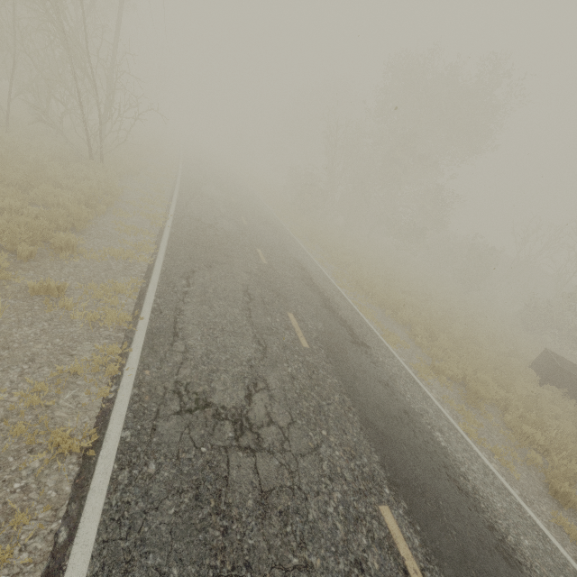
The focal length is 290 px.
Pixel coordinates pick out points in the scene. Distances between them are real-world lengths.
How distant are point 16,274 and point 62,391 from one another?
3.18 m

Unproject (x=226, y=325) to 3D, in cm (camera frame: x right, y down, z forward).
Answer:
(-140, 83, 655)

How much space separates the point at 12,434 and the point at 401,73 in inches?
1318

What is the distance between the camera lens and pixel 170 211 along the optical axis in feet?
40.9

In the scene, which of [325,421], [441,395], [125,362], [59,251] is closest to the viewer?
[125,362]

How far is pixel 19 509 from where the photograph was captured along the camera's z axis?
9.17 ft

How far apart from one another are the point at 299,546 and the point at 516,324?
25846mm

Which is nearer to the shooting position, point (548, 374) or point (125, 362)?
point (125, 362)

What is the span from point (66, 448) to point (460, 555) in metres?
5.29

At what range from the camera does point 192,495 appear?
3.33m

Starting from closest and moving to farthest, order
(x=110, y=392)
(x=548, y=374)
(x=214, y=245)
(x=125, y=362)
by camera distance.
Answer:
(x=110, y=392), (x=125, y=362), (x=214, y=245), (x=548, y=374)

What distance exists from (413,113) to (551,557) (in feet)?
103

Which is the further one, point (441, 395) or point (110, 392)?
point (441, 395)

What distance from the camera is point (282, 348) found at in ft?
21.6

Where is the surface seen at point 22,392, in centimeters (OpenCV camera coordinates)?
(-344, 134, 372)

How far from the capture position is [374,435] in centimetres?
535

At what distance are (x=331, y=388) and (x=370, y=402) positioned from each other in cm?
93

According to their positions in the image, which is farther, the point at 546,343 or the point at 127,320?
the point at 546,343

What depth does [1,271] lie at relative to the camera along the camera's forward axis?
5.35 meters

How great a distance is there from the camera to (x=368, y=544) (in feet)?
11.8

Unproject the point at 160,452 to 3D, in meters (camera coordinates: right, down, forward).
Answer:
(-1.60, 2.05, 3.62)

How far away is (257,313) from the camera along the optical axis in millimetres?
7539

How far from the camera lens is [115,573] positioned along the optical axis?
258 centimetres
